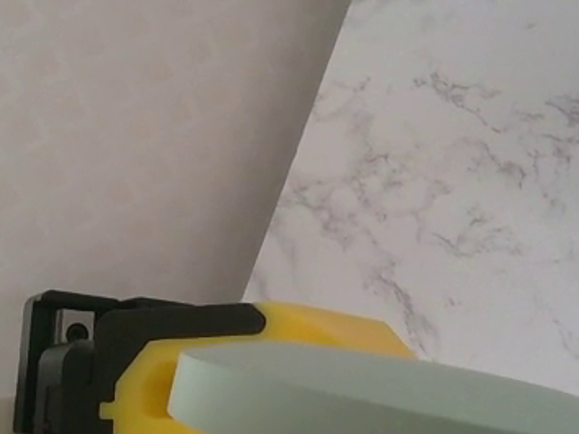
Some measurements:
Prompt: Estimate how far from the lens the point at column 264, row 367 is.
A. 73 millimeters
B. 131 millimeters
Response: A. 73 millimeters

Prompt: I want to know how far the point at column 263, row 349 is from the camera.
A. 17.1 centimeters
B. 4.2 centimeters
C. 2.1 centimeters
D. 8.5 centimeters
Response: D. 8.5 centimeters

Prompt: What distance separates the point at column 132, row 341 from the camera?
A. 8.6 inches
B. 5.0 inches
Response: B. 5.0 inches

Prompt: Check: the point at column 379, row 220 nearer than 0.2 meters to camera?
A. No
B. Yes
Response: A. No

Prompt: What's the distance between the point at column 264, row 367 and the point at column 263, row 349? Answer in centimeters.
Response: 1.2 centimeters

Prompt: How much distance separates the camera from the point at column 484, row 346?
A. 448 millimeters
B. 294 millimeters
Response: A. 448 millimeters

